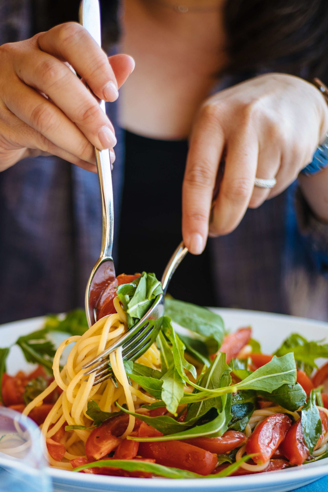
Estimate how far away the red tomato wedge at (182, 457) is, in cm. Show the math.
Opposite edges: (138, 445), (216, 464)
Actual span: about 3.9 cm
Apparent span = sqrt((216 - 138)^2 + (464 - 445)^2) = 80 px
Focal length: about 960 px
Distance from the camera = focal length * actual span / apparent span = 960 * 3.9 / 80 = 46.8 cm
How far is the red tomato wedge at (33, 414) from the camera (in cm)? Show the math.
Opposite edges: (11, 405), (42, 423)
Actual span: about 1.9 cm
Apparent span = sqrt((42 - 11)^2 + (423 - 405)^2) = 36 px
Distance from the camera = focal length * actual span / apparent span = 960 * 1.9 / 36 = 50.7 cm
